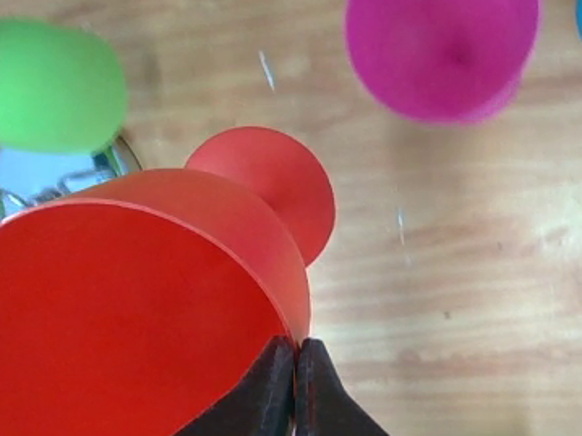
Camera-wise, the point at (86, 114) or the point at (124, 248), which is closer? The point at (124, 248).
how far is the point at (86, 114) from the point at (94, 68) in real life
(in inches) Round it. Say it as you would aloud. One inch.
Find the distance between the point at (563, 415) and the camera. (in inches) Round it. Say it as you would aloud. Seventeen inches.
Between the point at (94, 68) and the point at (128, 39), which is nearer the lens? The point at (94, 68).
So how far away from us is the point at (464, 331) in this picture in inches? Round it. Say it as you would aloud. Seventeen inches.
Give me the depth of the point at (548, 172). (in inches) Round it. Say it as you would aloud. Sixteen inches.
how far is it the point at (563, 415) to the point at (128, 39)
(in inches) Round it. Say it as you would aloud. Seventeen inches.
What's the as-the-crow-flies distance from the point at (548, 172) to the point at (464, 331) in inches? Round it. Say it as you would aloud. Five inches.
